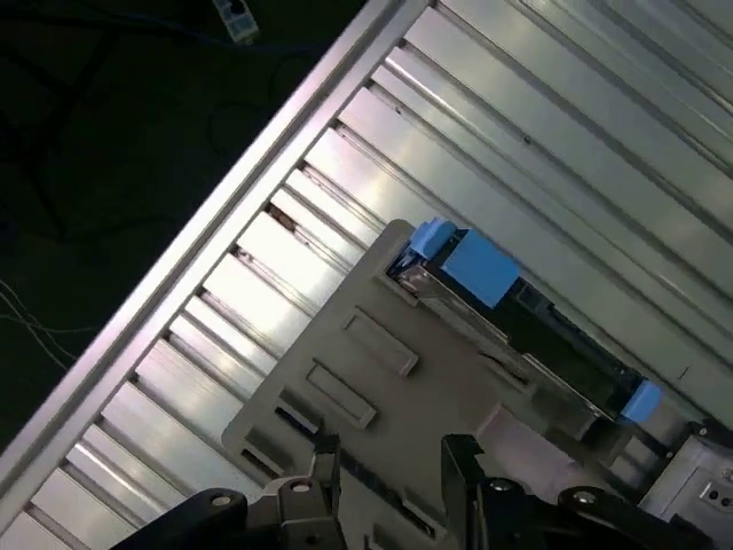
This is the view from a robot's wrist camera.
* **far object the surface at (162, 185) vs the surface at (204, 414):** the surface at (162, 185)
* **far object the disk near (480, 269) vs the surface at (333, 68):** the surface at (333, 68)
* **viewer distance to the surface at (712, 319):** 33.5 centimetres
* **camera depth of the tray near (343, 390):** 31.6 centimetres
